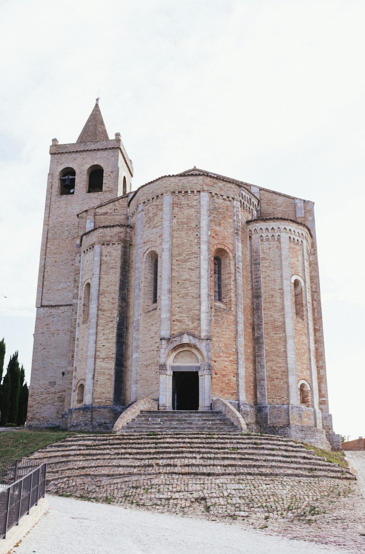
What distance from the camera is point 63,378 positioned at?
2962cm

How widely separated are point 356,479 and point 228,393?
23.3ft

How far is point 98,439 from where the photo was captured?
17295 millimetres

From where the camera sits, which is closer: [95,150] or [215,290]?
[215,290]

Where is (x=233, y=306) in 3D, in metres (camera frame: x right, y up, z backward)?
(2.14, -1.21, -22.87)

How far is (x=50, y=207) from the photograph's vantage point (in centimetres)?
3378

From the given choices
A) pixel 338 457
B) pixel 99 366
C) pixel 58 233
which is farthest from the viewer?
pixel 58 233

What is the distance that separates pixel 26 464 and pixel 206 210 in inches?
540

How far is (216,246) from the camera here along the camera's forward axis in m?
23.5

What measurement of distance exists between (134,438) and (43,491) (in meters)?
6.15

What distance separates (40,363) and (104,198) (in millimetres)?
10541

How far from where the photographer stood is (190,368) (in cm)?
2168

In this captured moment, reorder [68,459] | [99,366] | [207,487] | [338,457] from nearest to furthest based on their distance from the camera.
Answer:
[207,487] → [68,459] → [338,457] → [99,366]

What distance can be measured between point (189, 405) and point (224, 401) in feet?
15.9

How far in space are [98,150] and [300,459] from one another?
25056 mm

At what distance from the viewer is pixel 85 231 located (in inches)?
1125

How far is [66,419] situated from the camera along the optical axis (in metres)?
26.0

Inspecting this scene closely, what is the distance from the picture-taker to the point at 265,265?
80.5ft

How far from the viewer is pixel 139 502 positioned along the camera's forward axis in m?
11.8

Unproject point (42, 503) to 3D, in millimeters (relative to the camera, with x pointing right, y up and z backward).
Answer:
(-2620, -4229, -10242)

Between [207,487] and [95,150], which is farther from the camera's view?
[95,150]

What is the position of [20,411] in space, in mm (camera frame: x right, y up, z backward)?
(-11795, -9760, -39955)

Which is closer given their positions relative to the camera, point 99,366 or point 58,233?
point 99,366
